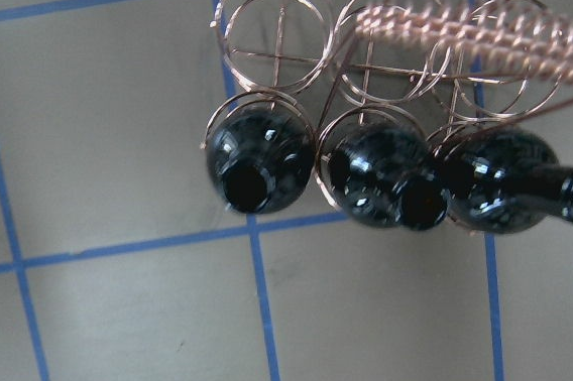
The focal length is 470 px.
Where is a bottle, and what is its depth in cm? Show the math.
Location: (505, 179)
Opposite edges: (520, 130), (529, 227)
Apparent size = √((529 − 520)² + (227 − 130)²) = 97 px
Actual size ≈ 6.2 cm
Depth = focal length × actual size ÷ apparent size = 470 × 6.2 ÷ 97 = 30.0 cm
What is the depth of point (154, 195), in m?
0.472
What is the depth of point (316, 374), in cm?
50.2
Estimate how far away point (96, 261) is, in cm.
48.2
